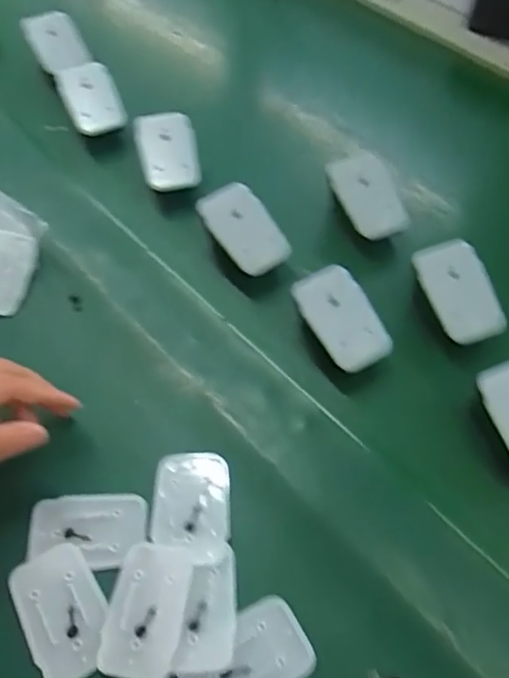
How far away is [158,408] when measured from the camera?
40.3cm

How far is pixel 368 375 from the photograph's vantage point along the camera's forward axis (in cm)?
42.5

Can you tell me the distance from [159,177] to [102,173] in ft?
0.308

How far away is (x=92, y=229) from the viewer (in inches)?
19.07

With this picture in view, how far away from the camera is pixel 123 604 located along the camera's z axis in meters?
0.323

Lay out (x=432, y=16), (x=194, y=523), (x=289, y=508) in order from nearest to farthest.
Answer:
1. (x=194, y=523)
2. (x=289, y=508)
3. (x=432, y=16)

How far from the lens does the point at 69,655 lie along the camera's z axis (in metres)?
0.315

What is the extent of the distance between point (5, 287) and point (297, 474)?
0.259 m

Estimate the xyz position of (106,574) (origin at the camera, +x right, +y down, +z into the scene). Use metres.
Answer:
(-0.088, 0.139, 0.342)

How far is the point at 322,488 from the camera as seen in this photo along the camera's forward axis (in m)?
0.390

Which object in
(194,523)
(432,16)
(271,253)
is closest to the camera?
(194,523)

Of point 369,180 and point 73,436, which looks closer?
point 73,436

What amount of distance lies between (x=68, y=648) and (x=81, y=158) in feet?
1.363

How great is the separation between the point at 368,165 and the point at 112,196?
0.247 m

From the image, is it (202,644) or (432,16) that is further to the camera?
(432,16)

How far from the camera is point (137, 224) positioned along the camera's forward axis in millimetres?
567

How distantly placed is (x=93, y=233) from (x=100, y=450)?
0.185m

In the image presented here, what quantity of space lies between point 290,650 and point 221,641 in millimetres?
38

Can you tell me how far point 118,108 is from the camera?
54.5cm

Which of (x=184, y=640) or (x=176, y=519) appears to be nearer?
(x=184, y=640)

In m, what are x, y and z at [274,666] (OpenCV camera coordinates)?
(0.011, 0.177, 0.310)

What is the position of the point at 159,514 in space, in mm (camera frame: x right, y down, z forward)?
(-58, 107, 354)

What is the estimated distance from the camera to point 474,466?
0.382 meters
